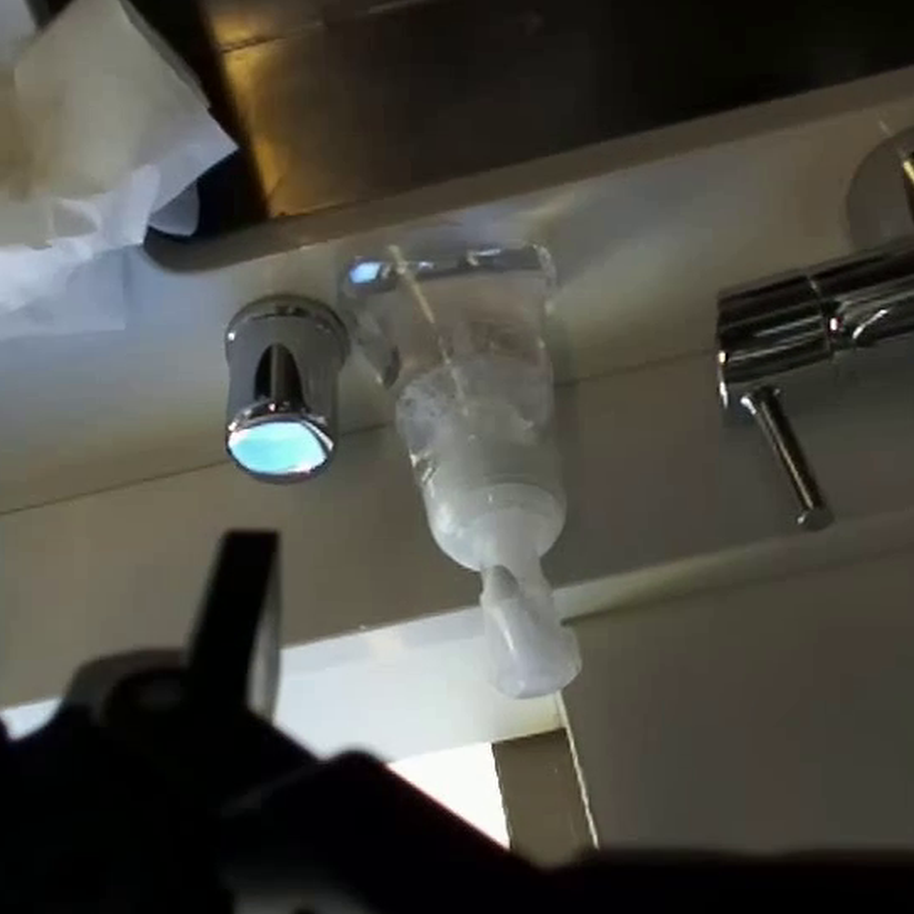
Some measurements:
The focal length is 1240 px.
Q: Can I get the width of the metal cap near x=281, y=332? In centimetres, please. A rough figure will do. Just the number.
A: 4
Q: What is the longest measurement of the metal cap near x=281, y=332? In centimetres, please. A rough figure will do. Just the number.
A: 7
Q: How far away from the viewer does the metal cap near x=281, y=332 sit? In centimetres, please. A rough figure will do. Just the number.
A: 46
Q: camera to the dish soap bottle near x=440, y=295 distance pls
In centimetres, please. A rough figure will do. Just the number.
A: 44
